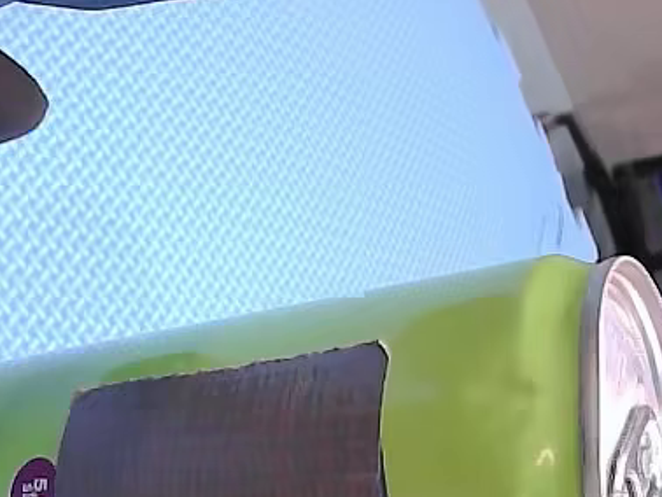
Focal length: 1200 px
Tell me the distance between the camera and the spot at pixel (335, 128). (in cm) 39.8 cm.
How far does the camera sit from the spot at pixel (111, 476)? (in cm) 15.0 cm.
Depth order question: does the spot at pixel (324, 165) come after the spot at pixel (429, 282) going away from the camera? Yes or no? Yes.
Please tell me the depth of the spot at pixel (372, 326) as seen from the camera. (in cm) 14.4 cm.
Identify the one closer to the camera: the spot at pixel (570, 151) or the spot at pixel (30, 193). The spot at pixel (30, 193).
